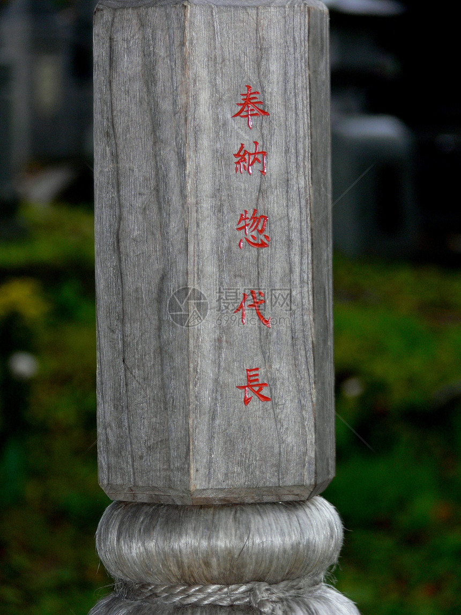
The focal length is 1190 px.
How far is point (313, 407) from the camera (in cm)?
65.2
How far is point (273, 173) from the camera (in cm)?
64.9
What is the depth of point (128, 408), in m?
0.658
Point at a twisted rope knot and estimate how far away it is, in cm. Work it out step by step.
Pixel: (222, 594)
Edges: (117, 592), (320, 585)
Size in pixels = sqrt((320 - 117)**2 + (592 - 585)**2) = 203 px
True size ~ 11.2 cm
Depth = focal length * true size / size in pixels = 1190 * 11.2 / 203 = 65.7 cm
